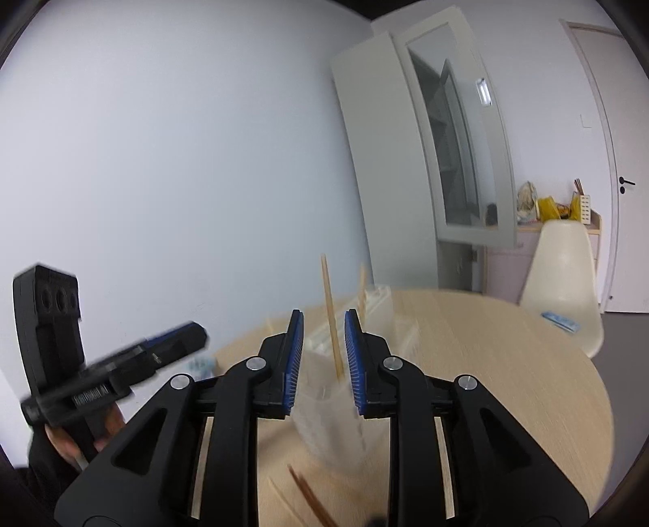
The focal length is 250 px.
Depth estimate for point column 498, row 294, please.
The camera is 1.303 m from point column 498, row 294.

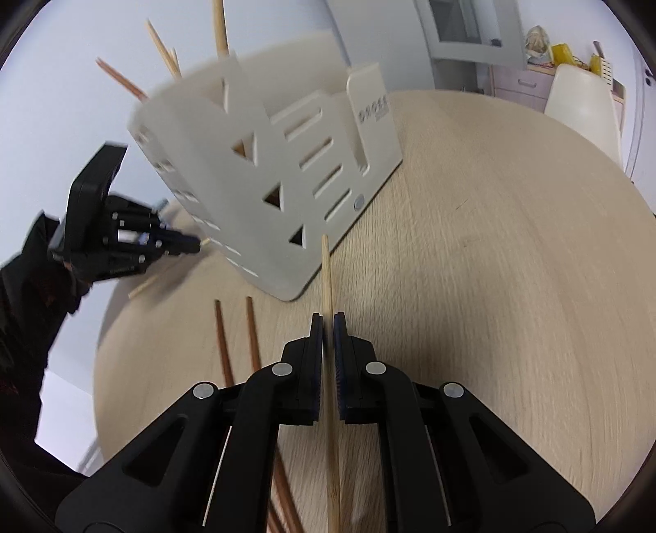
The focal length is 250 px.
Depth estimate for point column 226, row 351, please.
The camera is 0.180 m from point column 226, row 351.

